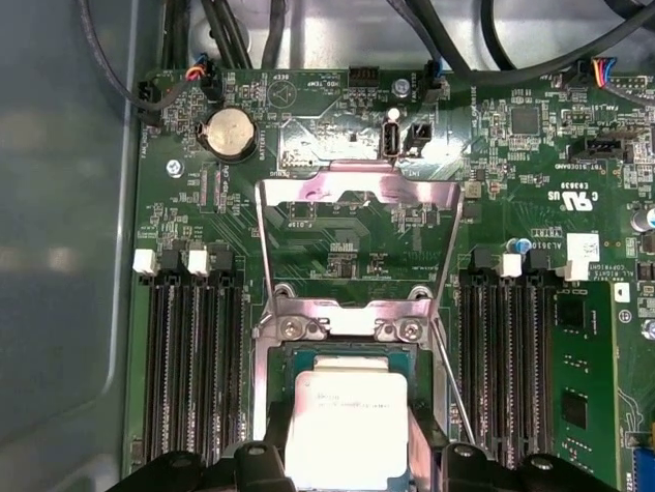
**Question:** Given point (17, 156) and point (69, 438), return the one farther from the camera.
(A) point (17, 156) (B) point (69, 438)
**Answer:** (B) point (69, 438)

**Question:** distance camera point (19, 37)
(A) 17 centimeters (B) 25 centimeters (C) 11 centimeters (D) 7 centimeters
**Answer:** (C) 11 centimeters

**Question:** Tell me: point (583, 308) or point (496, 55), which is nearer the camera?
(A) point (496, 55) (B) point (583, 308)
**Answer:** (B) point (583, 308)

